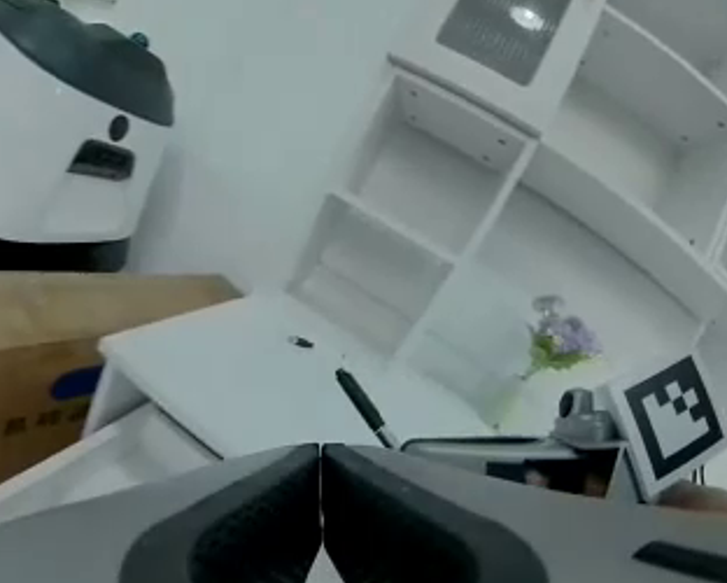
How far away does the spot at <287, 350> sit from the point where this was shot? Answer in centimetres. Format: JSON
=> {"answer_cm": 53.4}
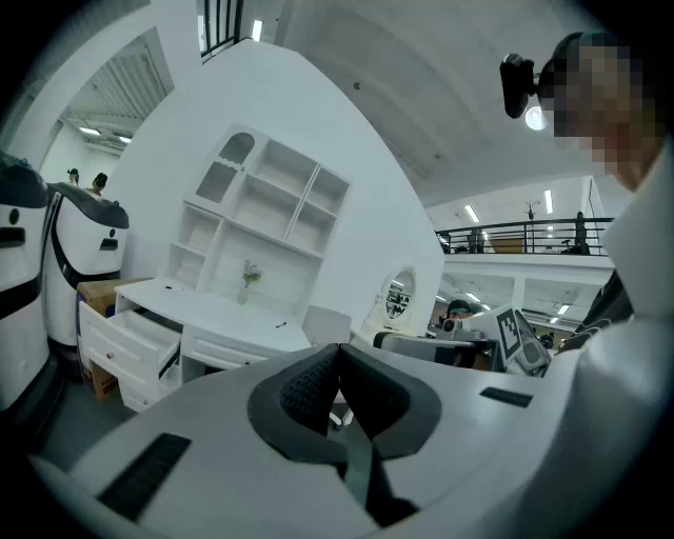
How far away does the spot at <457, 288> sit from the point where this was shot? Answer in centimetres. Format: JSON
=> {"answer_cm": 535.1}
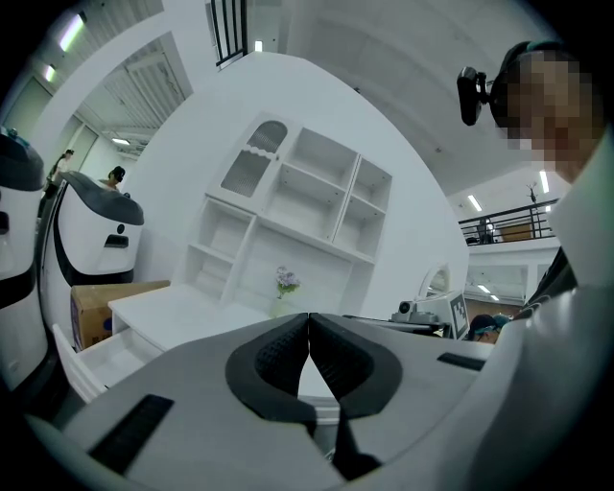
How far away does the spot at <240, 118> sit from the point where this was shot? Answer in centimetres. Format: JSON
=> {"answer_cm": 97.4}
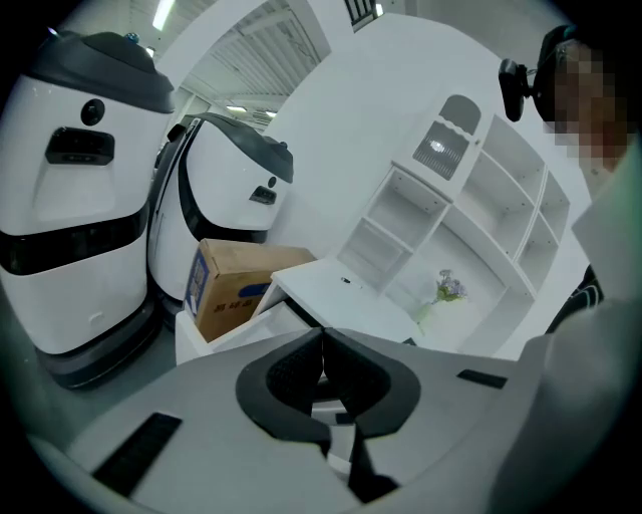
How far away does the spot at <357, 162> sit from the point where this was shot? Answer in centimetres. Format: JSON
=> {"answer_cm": 83.6}
